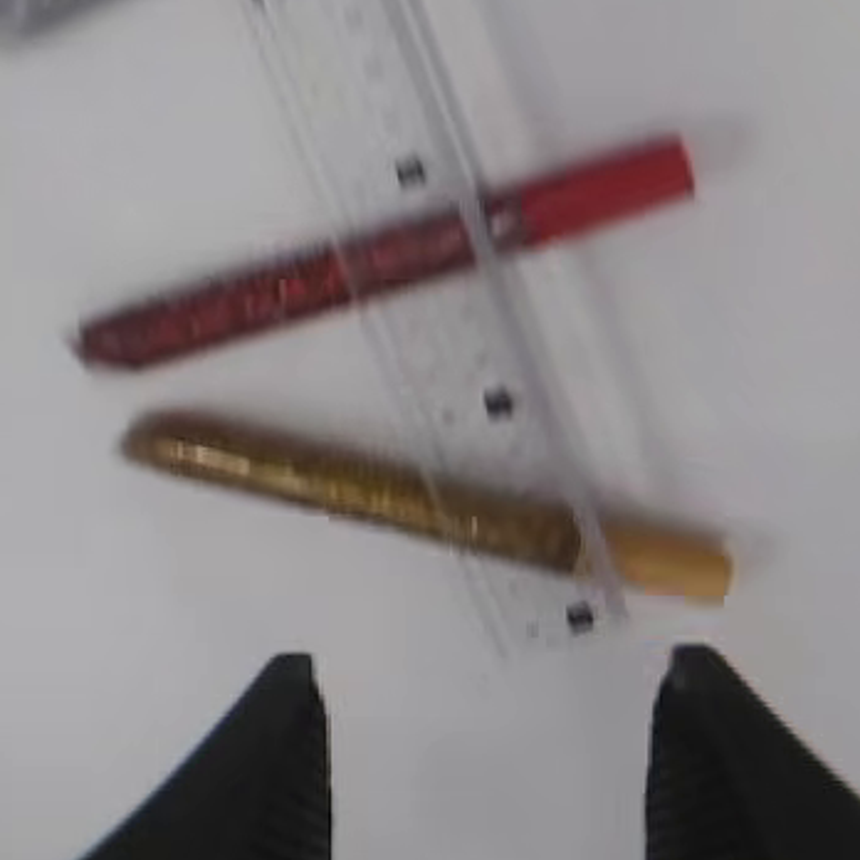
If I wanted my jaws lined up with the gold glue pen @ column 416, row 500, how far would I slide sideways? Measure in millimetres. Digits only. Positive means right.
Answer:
-11
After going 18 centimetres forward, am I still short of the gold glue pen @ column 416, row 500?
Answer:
no
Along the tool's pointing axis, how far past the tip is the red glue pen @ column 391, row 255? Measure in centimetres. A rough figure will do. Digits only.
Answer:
13
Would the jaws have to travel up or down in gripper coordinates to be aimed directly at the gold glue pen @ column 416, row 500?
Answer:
down
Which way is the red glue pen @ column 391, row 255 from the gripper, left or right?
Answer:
left
